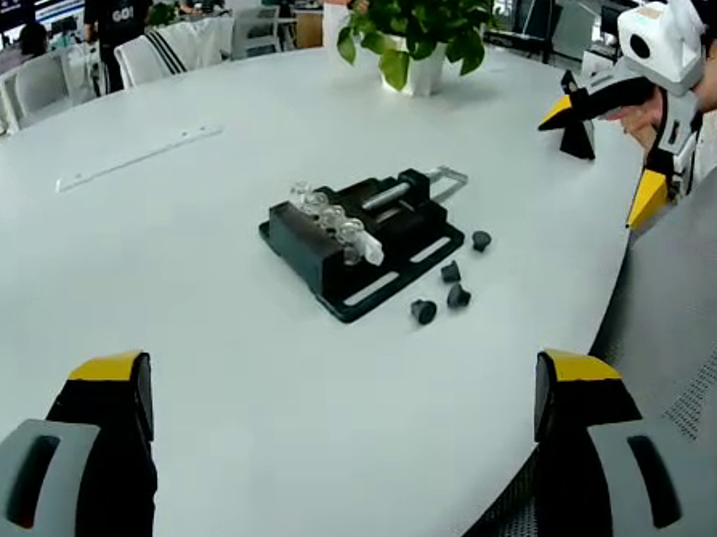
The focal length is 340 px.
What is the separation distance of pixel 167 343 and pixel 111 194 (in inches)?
10.72

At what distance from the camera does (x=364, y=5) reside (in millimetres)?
555

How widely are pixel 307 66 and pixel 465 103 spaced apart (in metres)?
0.516

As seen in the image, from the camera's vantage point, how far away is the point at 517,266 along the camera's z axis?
0.295m

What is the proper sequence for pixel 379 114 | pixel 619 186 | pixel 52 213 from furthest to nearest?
pixel 379 114
pixel 619 186
pixel 52 213

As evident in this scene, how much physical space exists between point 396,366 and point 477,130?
0.471 metres

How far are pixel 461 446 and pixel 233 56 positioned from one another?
1271 mm

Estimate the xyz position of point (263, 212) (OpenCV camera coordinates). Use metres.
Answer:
(-0.099, -0.057, 0.341)

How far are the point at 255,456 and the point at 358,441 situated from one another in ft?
0.199

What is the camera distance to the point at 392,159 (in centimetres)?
43.7

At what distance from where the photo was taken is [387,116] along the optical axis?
1.827ft

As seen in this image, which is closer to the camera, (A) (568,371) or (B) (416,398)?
(A) (568,371)

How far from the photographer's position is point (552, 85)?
939 millimetres

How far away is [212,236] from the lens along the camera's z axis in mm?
309

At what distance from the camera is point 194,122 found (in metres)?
0.521

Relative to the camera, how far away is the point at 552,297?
0.268 metres

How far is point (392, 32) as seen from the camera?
0.556m

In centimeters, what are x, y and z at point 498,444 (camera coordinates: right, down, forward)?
(8.8, 11.4, 18.1)

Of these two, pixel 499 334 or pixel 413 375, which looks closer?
pixel 413 375

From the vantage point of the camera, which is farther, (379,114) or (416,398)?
(379,114)

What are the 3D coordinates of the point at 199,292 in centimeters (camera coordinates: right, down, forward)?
(-12.9, 2.3, 25.8)

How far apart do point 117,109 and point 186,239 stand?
0.646 metres

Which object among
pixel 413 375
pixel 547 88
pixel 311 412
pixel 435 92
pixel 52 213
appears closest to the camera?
pixel 311 412
